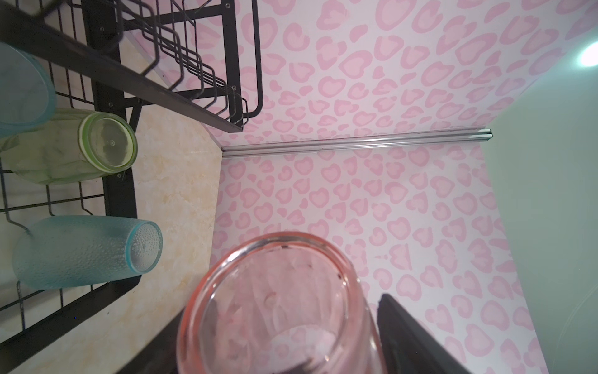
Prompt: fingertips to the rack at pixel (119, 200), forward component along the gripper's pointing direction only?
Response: 21 centimetres

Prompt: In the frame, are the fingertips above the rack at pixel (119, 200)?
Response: no

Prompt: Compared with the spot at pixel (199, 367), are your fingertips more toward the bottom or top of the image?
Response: top

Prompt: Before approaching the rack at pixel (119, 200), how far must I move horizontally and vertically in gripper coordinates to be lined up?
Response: left by 26 centimetres, then down by 7 centimetres

